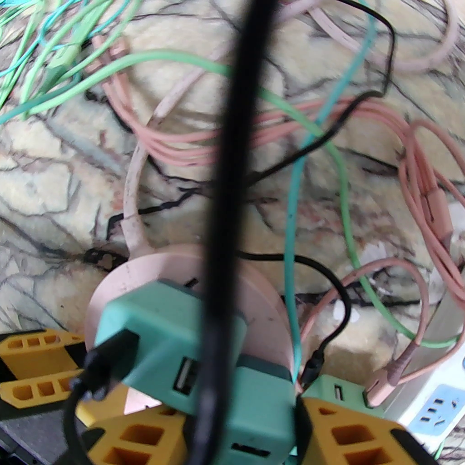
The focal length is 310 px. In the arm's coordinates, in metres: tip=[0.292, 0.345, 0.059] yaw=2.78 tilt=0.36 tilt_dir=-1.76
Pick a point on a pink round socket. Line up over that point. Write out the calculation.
Pink round socket: at (266, 341)
Where the gripper would land: (256, 387)
Offset right in the picture ≈ 0.003 m
Offset up in the picture ≈ 0.003 m
Picture right, in the arm's axes = (cos(yaw), sin(yaw)) = (cos(2.78), sin(2.78)) = (-0.935, 0.354)
Picture up, in the arm's axes = (-sin(yaw), cos(yaw)) = (-0.354, -0.935)
Move = offset right × picture right + offset up × picture up = 0.003 × (-0.935, 0.354) + 0.003 × (-0.354, -0.935) = (-0.004, -0.002) m
New position = tip + move = (0.292, 0.345) + (-0.004, -0.002) = (0.288, 0.343) m
Length of the move = √((-0.004)² + (-0.002)²) = 0.004 m
Lined up already (within 0.02 m)? 0.004 < 0.02, so yes
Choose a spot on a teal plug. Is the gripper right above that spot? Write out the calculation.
Teal plug: at (161, 312)
Where the gripper would land: (256, 387)
Offset right in the picture ≈ -0.027 m
Offset up in the picture ≈ 0.027 m
Picture right, in the arm's axes = (cos(yaw), sin(yaw)) = (cos(2.78), sin(2.78)) = (-0.935, 0.354)
Picture up, in the arm's axes = (-sin(yaw), cos(yaw)) = (-0.354, -0.935)
Move = offset right × picture right + offset up × picture up = -0.027 × (-0.935, 0.354) + 0.027 × (-0.354, -0.935) = (0.016, -0.035) m
New position = tip + move = (0.292, 0.345) + (0.016, -0.035) = (0.308, 0.310) m
Length of the move = √(0.016² + (-0.035)²) = 0.038 m
Lined up (within 0.02 m)? 0.038 ≥ 0.02, so no
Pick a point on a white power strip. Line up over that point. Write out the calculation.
White power strip: at (430, 404)
Where the gripper would land: (256, 387)
Offset right in the picture ≈ 0.090 m
Offset up in the picture ≈ -0.044 m
Picture right, in the arm's axes = (cos(yaw), sin(yaw)) = (cos(2.78), sin(2.78)) = (-0.935, 0.354)
Picture up, in the arm's axes = (-sin(yaw), cos(yaw)) = (-0.354, -0.935)
Move = offset right × picture right + offset up × picture up = 0.090 × (-0.935, 0.354) + (-0.044) × (-0.354, -0.935) = (-0.069, 0.073) m
New position = tip + move = (0.292, 0.345) + (-0.069, 0.073) = (0.223, 0.418) m
Length of the move = √((-0.069)² + 0.073²) = 0.100 m
Lined up already (within 0.02 m)? 0.100 ≥ 0.02, so no
